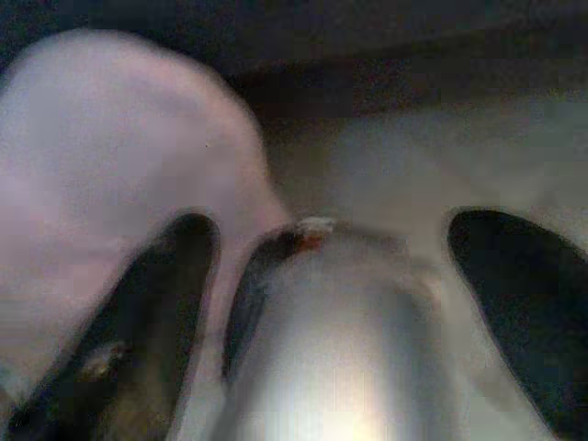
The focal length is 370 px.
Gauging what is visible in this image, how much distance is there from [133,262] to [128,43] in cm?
11.2

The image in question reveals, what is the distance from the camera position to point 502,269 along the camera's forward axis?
3.03 inches

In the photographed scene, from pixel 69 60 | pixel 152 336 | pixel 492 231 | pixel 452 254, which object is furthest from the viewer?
pixel 69 60

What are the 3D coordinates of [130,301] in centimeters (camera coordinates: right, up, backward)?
(-2.7, -1.4, -6.1)

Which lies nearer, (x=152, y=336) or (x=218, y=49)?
(x=152, y=336)

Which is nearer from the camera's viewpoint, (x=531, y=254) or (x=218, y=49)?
(x=531, y=254)

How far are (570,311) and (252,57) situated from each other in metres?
0.16

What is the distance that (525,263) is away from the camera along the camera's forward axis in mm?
71

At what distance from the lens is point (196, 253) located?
0.270ft

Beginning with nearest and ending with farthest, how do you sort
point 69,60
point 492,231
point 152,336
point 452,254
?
point 152,336 → point 492,231 → point 452,254 → point 69,60

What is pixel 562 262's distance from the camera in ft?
0.22

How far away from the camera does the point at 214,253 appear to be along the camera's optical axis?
0.11 m

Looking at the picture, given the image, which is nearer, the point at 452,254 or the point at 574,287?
the point at 574,287

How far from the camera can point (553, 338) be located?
64 millimetres

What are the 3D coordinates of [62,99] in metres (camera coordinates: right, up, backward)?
(-0.093, 0.048, -0.147)

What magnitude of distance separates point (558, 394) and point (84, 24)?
0.18 m

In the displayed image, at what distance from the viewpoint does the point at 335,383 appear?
96mm

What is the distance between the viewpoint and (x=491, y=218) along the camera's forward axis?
0.09 metres

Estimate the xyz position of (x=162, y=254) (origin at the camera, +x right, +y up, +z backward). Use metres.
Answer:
(-0.026, -0.007, -0.072)

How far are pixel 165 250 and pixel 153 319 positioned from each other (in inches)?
0.64

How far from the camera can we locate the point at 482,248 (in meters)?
0.08

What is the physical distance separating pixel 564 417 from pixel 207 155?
0.503 ft
